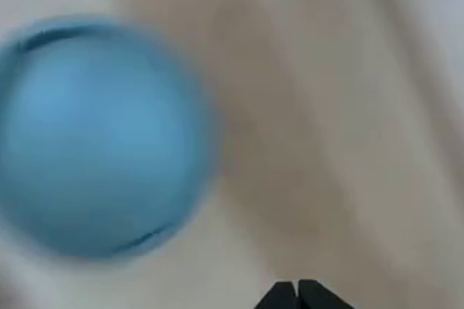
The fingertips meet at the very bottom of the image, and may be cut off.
teleop check: sideways distance from claw to the blue-grey-topped can in cm?
left 7.3 cm
Up or down from the gripper's aim in the wrist cam: how far to the blue-grey-topped can in cm?
up 2.4 cm
Need depth of the blue-grey-topped can from the camera. (Unit: cm)
about 17.3 cm
